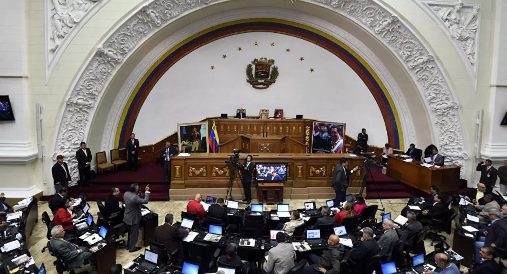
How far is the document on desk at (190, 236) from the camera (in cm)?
505.1
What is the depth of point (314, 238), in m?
5.14
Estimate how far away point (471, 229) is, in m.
5.64
